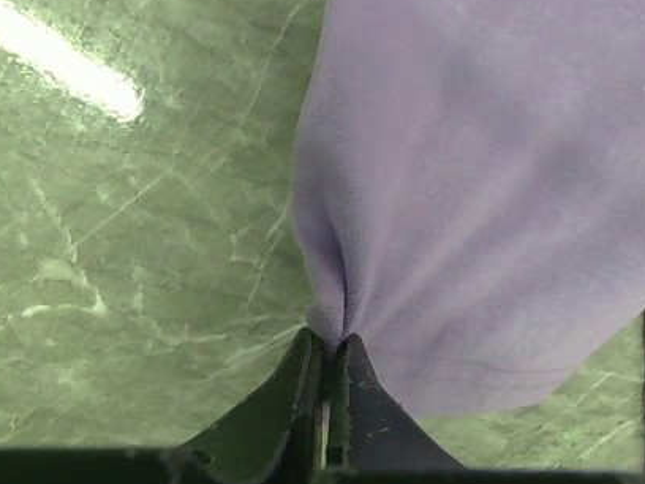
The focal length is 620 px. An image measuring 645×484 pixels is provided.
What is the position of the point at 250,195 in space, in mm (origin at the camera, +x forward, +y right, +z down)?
(186, -21, -14)

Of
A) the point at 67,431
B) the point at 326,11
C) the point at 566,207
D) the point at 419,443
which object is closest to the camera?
the point at 419,443

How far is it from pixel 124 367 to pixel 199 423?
3.4 centimetres

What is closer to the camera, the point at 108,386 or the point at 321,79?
the point at 321,79

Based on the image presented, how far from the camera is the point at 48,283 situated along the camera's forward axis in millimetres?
190

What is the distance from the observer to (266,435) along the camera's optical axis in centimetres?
8.4

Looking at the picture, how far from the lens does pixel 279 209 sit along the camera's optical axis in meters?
0.19

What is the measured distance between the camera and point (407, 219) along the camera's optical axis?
0.607 ft

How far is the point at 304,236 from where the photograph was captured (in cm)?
18.0

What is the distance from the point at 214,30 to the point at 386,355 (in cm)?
11.4

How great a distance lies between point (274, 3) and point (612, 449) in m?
0.22

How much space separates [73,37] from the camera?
163 mm

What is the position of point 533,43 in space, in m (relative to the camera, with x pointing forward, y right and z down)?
(0.172, 0.059, -0.055)

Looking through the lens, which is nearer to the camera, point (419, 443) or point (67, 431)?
point (419, 443)

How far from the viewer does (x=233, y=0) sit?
0.16m

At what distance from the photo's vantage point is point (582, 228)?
197 mm

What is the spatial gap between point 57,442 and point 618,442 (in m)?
0.22

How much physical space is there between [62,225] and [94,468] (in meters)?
0.16

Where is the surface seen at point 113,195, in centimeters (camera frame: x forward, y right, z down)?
(18.1, -6.0, -1.3)

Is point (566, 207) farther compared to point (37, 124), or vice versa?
point (566, 207)

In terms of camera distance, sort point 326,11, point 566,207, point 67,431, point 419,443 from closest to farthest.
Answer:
point 419,443 → point 326,11 → point 566,207 → point 67,431

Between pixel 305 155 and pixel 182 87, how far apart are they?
0.04 m

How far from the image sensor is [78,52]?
16.4 centimetres
